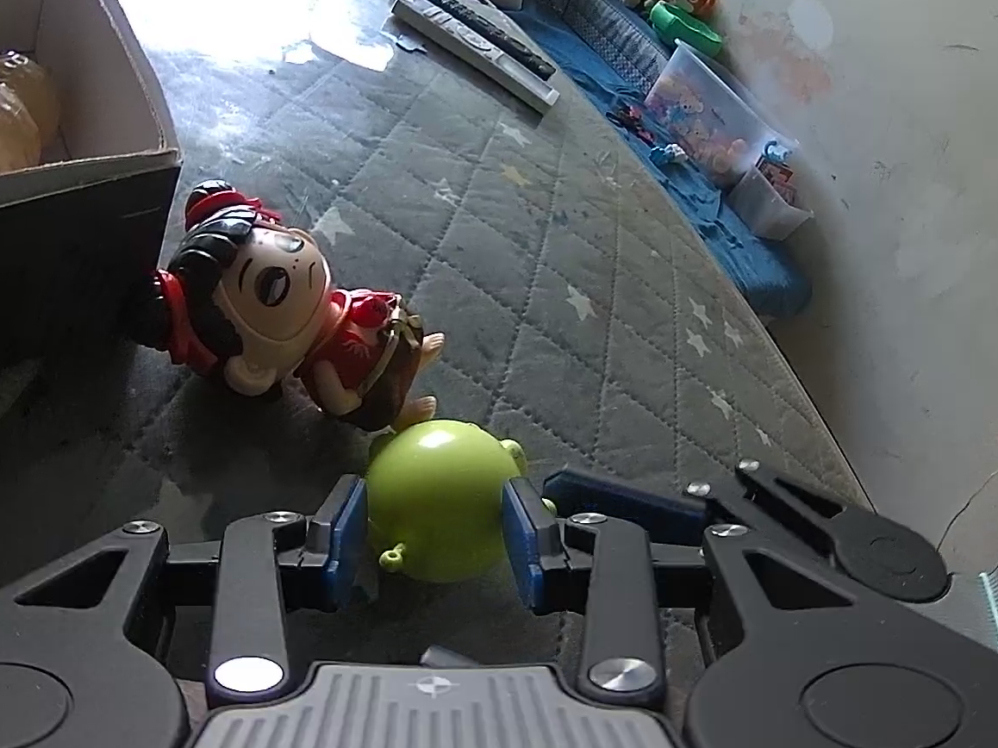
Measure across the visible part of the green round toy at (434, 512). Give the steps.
Real size: about 4.4 cm
Edge pixels: (418, 579), (458, 421)
Apparent size = sqrt((458 - 418)^2 + (579 - 421)^2) = 163 px
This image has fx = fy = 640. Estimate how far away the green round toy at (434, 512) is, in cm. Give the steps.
Distance = focal length * real size / apparent size = 640 * 4.4 / 163 = 17.3 cm
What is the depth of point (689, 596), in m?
0.094
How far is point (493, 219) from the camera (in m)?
0.357
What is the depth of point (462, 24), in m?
0.513
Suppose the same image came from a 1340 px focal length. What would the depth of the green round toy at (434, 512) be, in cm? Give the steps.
Distance = focal length * real size / apparent size = 1340 * 4.4 / 163 = 36.2 cm
